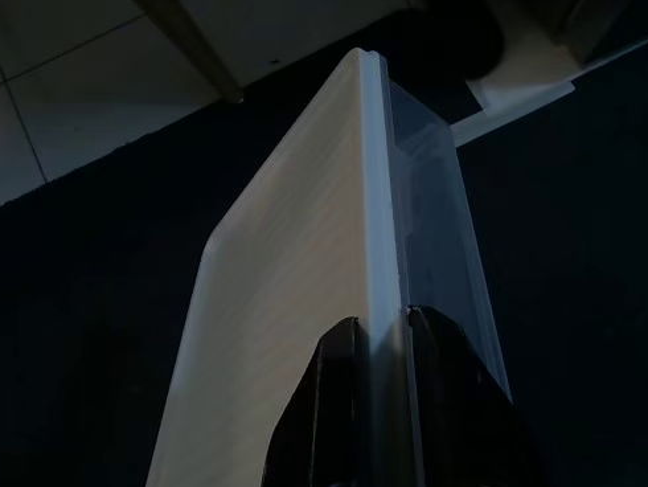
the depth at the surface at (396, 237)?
~13.2 centimetres

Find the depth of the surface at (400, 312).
~11.3 centimetres

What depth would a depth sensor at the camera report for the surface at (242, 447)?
~20.1 centimetres

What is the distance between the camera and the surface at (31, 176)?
~75.3 centimetres

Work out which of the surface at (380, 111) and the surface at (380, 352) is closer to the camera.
The surface at (380, 352)

